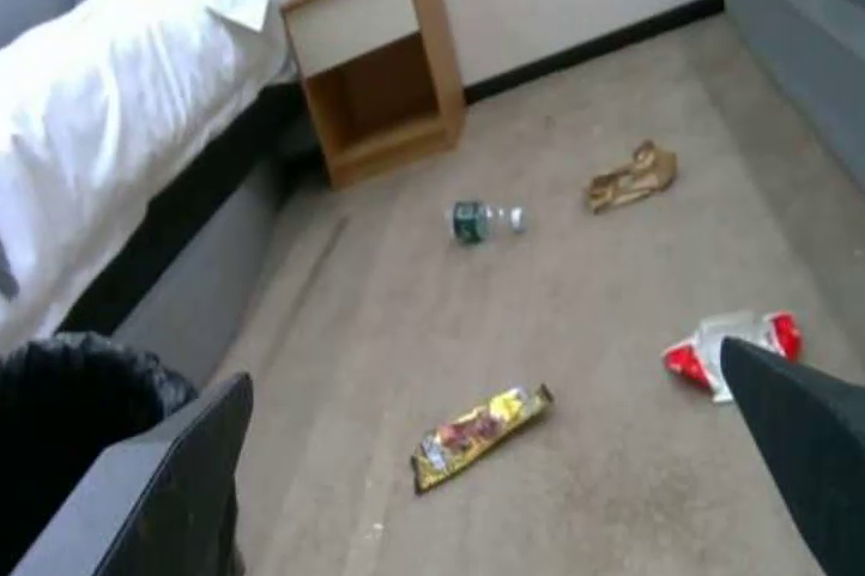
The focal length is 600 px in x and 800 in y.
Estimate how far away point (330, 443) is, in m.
0.952
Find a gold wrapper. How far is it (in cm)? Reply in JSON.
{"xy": [455, 446], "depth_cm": 82.4}
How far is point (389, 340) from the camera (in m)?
1.113
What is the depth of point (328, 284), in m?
1.386
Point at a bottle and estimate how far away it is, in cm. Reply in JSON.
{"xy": [476, 220], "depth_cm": 124.2}
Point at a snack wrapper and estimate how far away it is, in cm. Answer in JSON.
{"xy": [695, 358], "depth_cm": 75.8}
